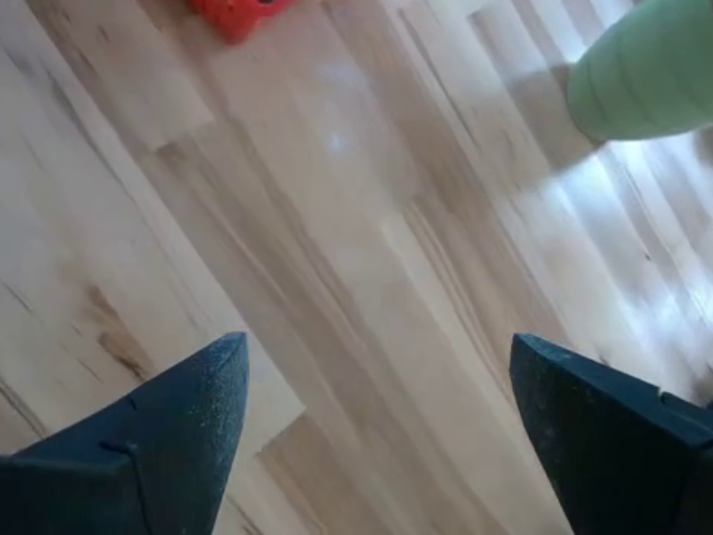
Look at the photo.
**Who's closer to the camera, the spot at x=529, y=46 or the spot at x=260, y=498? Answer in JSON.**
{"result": "spot at x=260, y=498"}

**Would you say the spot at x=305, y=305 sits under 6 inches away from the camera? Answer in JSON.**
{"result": false}

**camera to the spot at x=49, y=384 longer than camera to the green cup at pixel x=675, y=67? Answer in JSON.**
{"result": false}

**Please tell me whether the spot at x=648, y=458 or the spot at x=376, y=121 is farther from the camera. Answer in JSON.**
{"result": "spot at x=376, y=121"}

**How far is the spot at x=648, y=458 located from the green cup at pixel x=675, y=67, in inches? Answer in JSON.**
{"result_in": 10.6}

